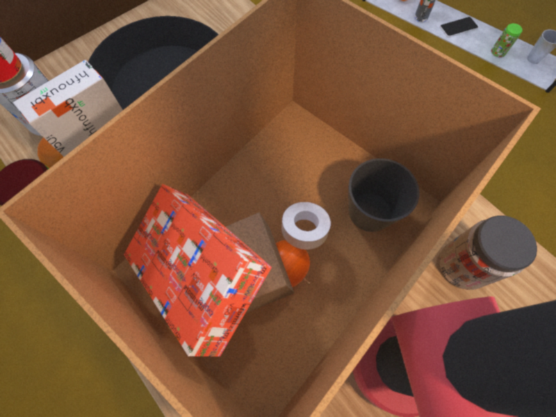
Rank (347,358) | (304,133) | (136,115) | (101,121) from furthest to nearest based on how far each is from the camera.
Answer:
(304,133), (101,121), (136,115), (347,358)

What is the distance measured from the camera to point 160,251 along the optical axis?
0.387 metres

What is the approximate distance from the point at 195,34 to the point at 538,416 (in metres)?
0.683

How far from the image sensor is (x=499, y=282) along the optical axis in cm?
50.0

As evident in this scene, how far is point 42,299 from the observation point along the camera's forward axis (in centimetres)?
115.5

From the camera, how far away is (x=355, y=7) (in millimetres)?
399

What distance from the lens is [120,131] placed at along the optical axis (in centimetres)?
35.3

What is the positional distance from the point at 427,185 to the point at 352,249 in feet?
0.493

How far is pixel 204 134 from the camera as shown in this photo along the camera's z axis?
1.550 feet

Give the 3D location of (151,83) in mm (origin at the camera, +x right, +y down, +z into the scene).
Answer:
(-222, -218, 634)

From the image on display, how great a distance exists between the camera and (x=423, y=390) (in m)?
0.274

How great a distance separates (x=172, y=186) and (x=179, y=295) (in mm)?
191

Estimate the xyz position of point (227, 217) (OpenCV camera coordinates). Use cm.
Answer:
(-7.5, 1.3, 53.6)

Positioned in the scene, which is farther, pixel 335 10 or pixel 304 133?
pixel 304 133

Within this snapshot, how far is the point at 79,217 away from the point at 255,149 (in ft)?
0.928

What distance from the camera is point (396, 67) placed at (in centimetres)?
41.9

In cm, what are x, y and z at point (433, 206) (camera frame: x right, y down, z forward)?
(23.2, -0.4, 54.2)

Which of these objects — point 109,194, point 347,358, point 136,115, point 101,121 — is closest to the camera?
point 347,358

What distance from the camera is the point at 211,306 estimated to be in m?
0.312

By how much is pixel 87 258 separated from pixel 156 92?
21.9cm

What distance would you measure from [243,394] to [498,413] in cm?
29.5

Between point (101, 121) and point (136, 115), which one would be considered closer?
point (136, 115)
